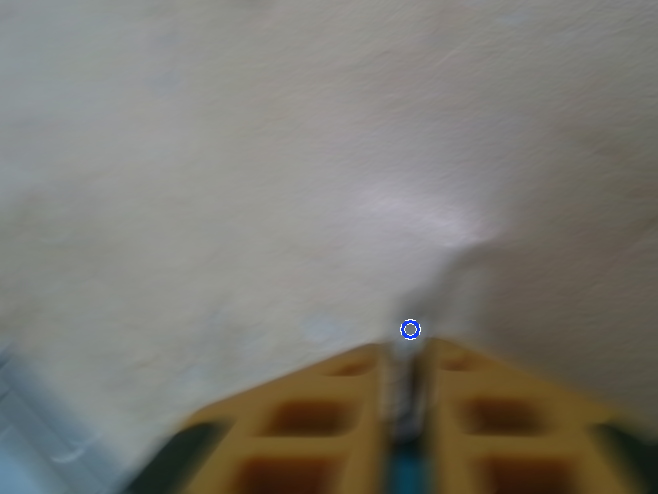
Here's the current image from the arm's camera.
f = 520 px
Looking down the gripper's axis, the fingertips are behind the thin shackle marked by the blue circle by 1.8 cm.
